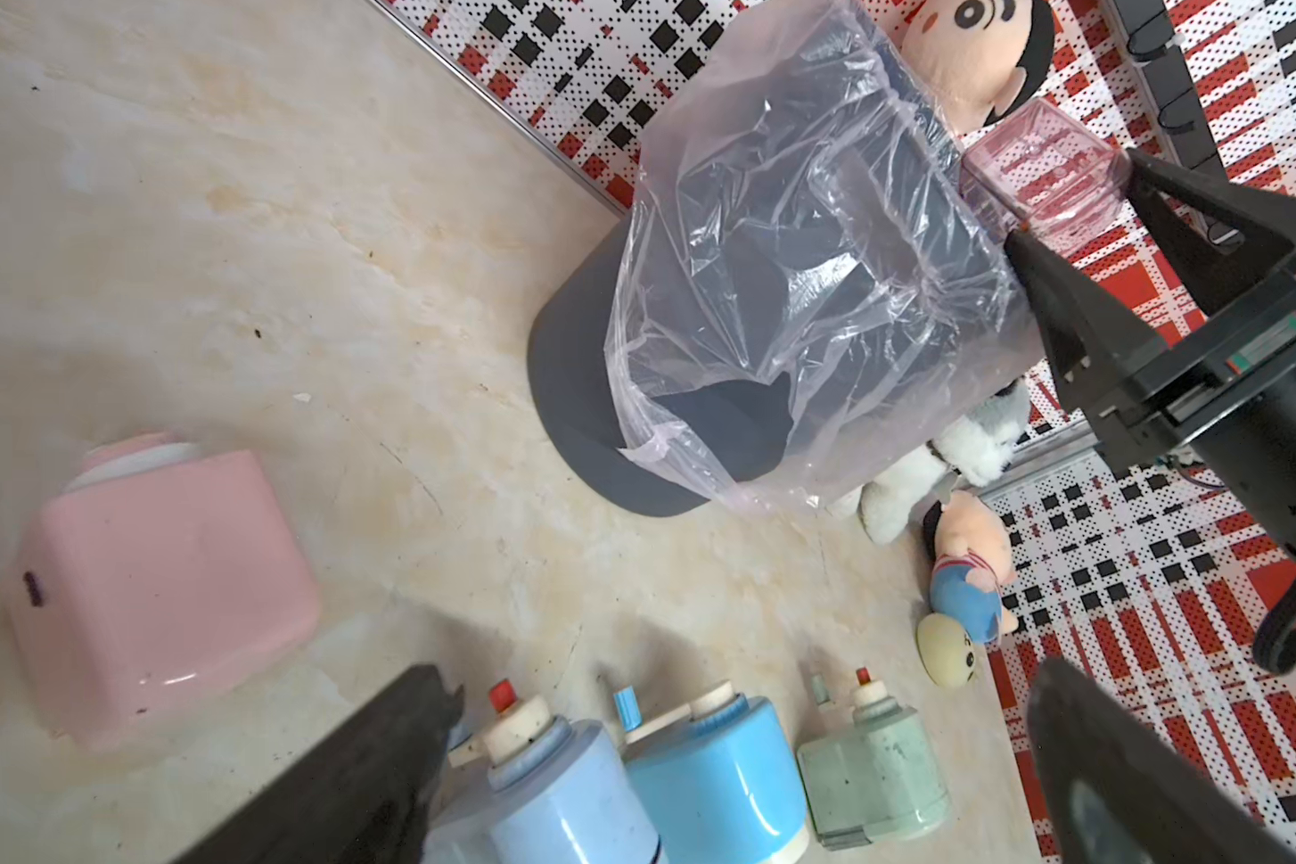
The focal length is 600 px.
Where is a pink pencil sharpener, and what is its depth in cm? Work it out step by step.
Pixel: (158, 588)
Endpoints: (88, 456), (202, 698)
Size in pixels = √((202 − 88)² + (698 − 456)²) = 268 px
Actual size ≈ 7.9 cm
Depth = focal length × actual size / size in pixels = 600 × 7.9 / 268 = 17.7 cm
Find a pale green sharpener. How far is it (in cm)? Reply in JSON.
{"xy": [871, 769], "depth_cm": 39.9}
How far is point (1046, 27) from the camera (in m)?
0.449
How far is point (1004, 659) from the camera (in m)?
0.841
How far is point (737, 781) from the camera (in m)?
0.294
